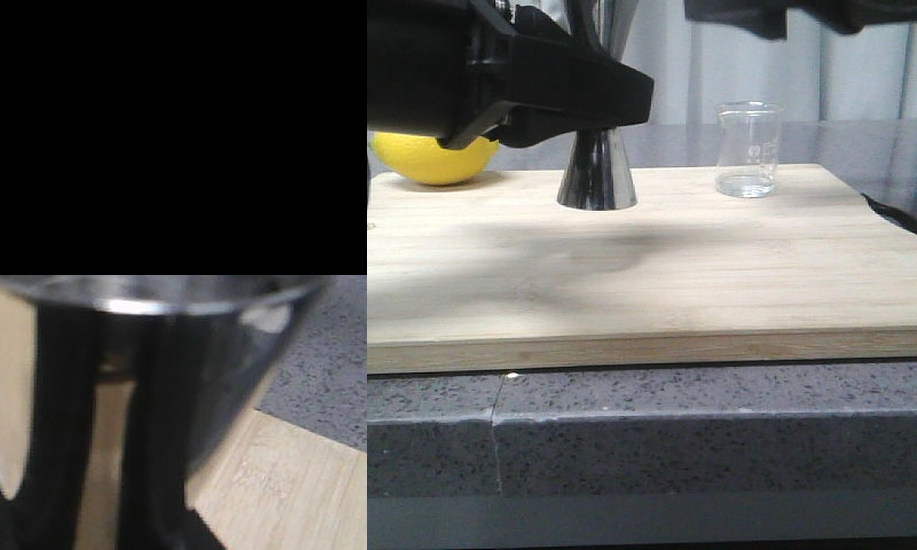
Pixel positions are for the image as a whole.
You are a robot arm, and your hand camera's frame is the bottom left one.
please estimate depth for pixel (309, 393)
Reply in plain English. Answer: Somewhere near 14.0 in.
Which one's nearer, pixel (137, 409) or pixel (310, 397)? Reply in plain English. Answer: Pixel (137, 409) is closer to the camera.
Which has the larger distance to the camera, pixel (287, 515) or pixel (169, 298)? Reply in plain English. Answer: The farther one is pixel (287, 515).
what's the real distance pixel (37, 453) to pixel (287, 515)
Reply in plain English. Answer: Estimated: 7.8 in.
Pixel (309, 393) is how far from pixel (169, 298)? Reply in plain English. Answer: Roughly 10.6 in in a straight line.
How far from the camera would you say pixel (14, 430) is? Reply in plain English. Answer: Approximately 2.8 in.
